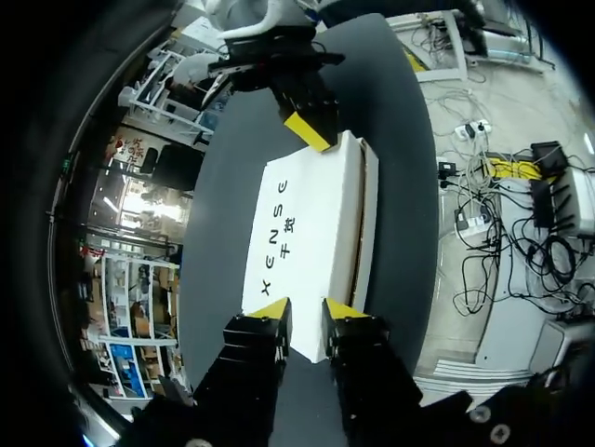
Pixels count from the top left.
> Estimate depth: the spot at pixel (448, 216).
71 cm.
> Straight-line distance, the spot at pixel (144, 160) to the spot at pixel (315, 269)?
224 cm.
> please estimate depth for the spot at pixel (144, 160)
142 cm.
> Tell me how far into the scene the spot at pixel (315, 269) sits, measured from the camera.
15 cm.
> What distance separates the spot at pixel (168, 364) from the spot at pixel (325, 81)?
383 cm.
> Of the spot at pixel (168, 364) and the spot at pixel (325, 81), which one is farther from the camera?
The spot at pixel (168, 364).
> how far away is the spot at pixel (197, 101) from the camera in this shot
209 cm.
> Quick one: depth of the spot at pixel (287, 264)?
18 cm.
